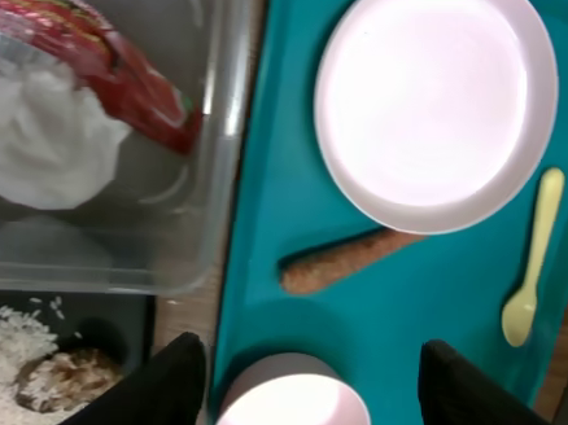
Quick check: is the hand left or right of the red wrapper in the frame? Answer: Right
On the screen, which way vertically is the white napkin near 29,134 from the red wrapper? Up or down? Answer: Down
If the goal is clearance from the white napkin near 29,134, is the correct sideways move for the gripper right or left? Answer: Right
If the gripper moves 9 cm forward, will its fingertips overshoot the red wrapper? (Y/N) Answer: N
